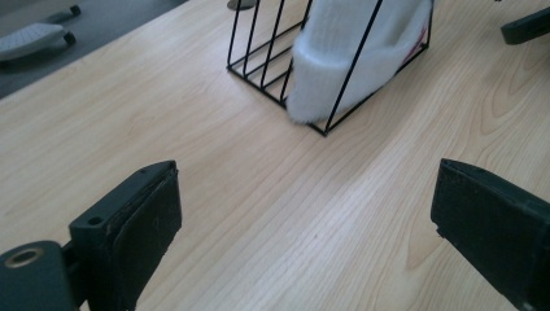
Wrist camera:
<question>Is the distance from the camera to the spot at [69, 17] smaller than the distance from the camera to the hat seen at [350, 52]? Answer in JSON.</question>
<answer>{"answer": false}</answer>
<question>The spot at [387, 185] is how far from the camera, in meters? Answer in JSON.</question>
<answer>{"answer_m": 0.239}</answer>
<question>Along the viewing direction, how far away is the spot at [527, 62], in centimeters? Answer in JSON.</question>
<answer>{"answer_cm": 30.9}</answer>
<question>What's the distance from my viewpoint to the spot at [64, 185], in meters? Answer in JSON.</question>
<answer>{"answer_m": 0.268}</answer>
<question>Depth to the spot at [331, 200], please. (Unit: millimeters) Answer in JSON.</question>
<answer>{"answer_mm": 236}</answer>
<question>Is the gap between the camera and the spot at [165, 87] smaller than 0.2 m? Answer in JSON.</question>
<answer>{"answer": false}</answer>
